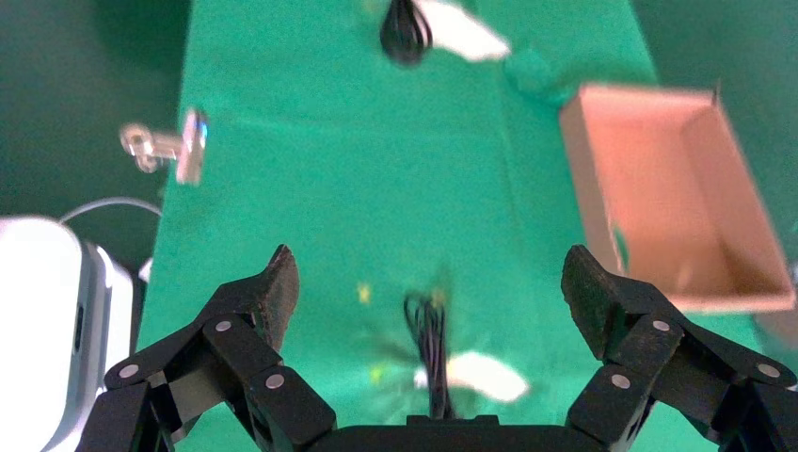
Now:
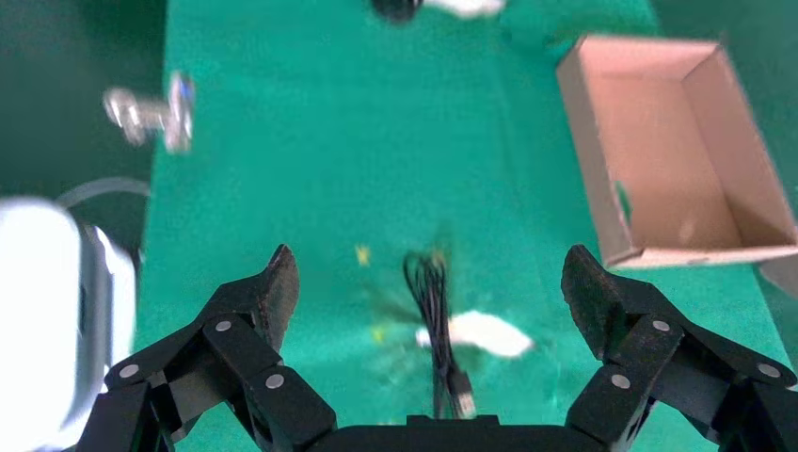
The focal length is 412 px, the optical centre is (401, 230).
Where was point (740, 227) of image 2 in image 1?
[735, 276]
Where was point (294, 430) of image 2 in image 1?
on the gripper
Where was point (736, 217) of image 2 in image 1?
[731, 266]
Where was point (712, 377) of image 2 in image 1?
on the gripper
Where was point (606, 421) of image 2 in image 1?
on the gripper
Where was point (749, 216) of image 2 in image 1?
[745, 266]
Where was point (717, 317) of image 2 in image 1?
hidden
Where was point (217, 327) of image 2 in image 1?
on the gripper
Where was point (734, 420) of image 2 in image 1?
on the gripper
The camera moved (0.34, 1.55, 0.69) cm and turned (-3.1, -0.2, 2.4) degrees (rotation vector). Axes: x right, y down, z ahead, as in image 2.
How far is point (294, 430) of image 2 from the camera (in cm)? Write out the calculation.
In image 1: it moves with the camera, so can't triangulate
Estimated depth ~ 7.0 cm
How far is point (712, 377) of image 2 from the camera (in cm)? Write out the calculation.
In image 1: it moves with the camera, so can't triangulate
Estimated depth ~ 9.1 cm
